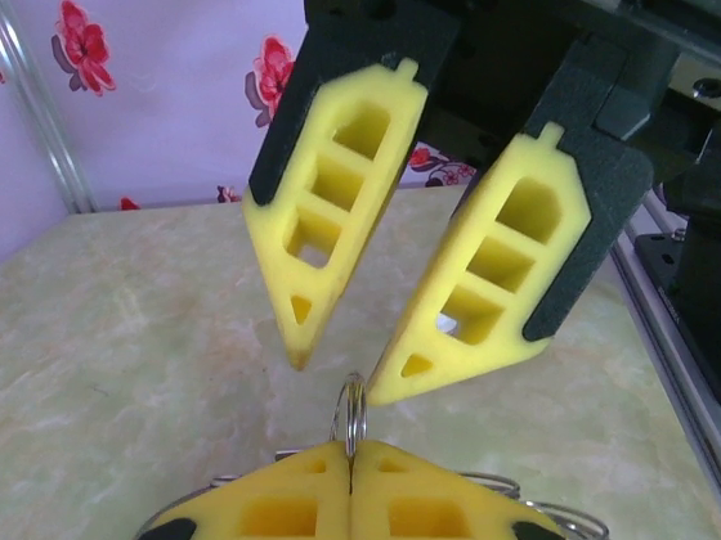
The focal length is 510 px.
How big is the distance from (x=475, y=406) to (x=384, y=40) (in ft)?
0.886

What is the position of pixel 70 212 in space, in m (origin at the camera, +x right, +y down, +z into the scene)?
(-0.456, -0.090, 0.777)

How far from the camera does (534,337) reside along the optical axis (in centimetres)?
9.8

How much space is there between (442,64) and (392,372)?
0.199 ft

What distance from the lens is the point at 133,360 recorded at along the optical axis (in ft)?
1.360

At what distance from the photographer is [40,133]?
72.1 centimetres

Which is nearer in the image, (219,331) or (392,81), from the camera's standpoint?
(392,81)

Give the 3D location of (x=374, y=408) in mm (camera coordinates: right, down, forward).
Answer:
(9, 91, 332)

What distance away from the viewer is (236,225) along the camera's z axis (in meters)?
0.624

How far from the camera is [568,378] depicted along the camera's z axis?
0.332m

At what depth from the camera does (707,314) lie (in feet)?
1.138

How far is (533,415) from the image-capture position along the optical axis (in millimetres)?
310

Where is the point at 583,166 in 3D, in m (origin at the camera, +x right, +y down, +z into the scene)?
(0.041, -0.019, 0.093)

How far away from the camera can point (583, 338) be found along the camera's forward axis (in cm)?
36.3

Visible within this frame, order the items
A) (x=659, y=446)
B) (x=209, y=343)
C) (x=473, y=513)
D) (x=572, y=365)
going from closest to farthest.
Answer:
(x=473, y=513)
(x=659, y=446)
(x=572, y=365)
(x=209, y=343)

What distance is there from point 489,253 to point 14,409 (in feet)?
1.383

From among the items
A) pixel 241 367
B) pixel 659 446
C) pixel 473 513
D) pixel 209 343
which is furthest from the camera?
pixel 209 343

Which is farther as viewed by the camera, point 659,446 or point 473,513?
point 659,446

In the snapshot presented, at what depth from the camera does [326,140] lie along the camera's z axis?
3.85 inches

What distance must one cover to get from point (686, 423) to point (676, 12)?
0.279 meters

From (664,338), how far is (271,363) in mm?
281

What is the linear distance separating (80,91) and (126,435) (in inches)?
22.39

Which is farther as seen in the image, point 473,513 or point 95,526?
point 95,526
